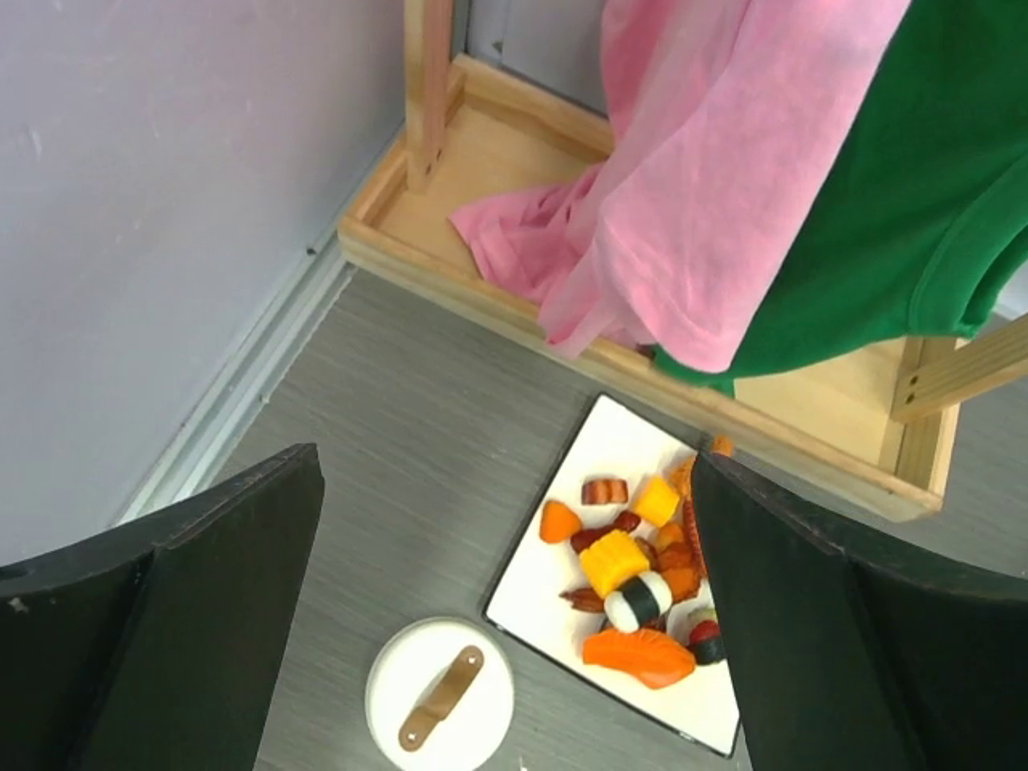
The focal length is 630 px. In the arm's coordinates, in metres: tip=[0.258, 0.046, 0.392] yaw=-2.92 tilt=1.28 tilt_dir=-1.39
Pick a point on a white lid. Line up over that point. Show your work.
White lid: pixel (415, 659)
Going straight down, the gripper lands at: (434, 589)
Offset right in the image ~ -0.013 m
Offset up in the image ~ -0.051 m
Image right, in the arm's axes = (cos(yaw), sin(yaw)) = (cos(-2.92), sin(-2.92)) = (-0.976, -0.220)
Image up, in the arm's axes = (-sin(yaw), cos(yaw)) = (0.220, -0.976)
Move = offset right * image right + offset up * image up = -0.013 * (-0.976, -0.220) + (-0.051) * (0.220, -0.976) = (0.001, 0.053) m
New position = tip + move = (0.258, 0.046) + (0.001, 0.053) = (0.259, 0.099) m
Distance to move = sqrt(0.001**2 + 0.053**2) = 0.053 m
Lined up to begin with (within 0.02 m)? 0.053 >= 0.02, so no
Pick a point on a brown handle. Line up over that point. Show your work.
Brown handle: pixel (434, 710)
Going straight down, the gripper lands at: (434, 589)
Offset right in the image ~ 0.003 m
Offset up in the image ~ -0.084 m
Image right, in the arm's axes = (cos(yaw), sin(yaw)) = (cos(-2.92), sin(-2.92)) = (-0.976, -0.220)
Image up, in the arm's axes = (-sin(yaw), cos(yaw)) = (0.220, -0.976)
Move = offset right * image right + offset up * image up = 0.003 * (-0.976, -0.220) + (-0.084) * (0.220, -0.976) = (-0.021, 0.081) m
New position = tip + move = (0.258, 0.046) + (-0.021, 0.081) = (0.237, 0.127) m
Distance to move = sqrt((-0.021)**2 + 0.081**2) = 0.084 m
Lined up to begin with (within 0.02 m)? 0.084 >= 0.02, so no
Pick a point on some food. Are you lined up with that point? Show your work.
Food: pixel (644, 654)
Going straight down, the gripper lands at: (434, 589)
Offset right in the image ~ 0.151 m
Offset up in the image ~ -0.046 m
Image right, in the arm's axes = (cos(yaw), sin(yaw)) = (cos(-2.92), sin(-2.92)) = (-0.976, -0.220)
Image up, in the arm's axes = (-sin(yaw), cos(yaw)) = (0.220, -0.976)
Move = offset right * image right + offset up * image up = 0.151 * (-0.976, -0.220) + (-0.046) * (0.220, -0.976) = (-0.157, 0.012) m
New position = tip + move = (0.258, 0.046) + (-0.157, 0.012) = (0.101, 0.058) m
Distance to move = sqrt((-0.157)**2 + 0.012**2) = 0.157 m
Lined up (within 0.02 m)? 0.157 >= 0.02, so no
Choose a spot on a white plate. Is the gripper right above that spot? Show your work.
White plate: pixel (622, 445)
Going straight down, the gripper lands at: (434, 589)
Offset right in the image ~ 0.153 m
Offset up in the image ~ 0.120 m
Image right, in the arm's axes = (cos(yaw), sin(yaw)) = (cos(-2.92), sin(-2.92)) = (-0.976, -0.220)
Image up, in the arm's axes = (-sin(yaw), cos(yaw)) = (0.220, -0.976)
Move = offset right * image right + offset up * image up = 0.153 * (-0.976, -0.220) + 0.120 * (0.220, -0.976) = (-0.123, -0.151) m
New position = tip + move = (0.258, 0.046) + (-0.123, -0.151) = (0.135, -0.105) m
Distance to move = sqrt((-0.123)**2 + (-0.151)**2) = 0.195 m
Lined up (within 0.02 m)? 0.195 >= 0.02, so no
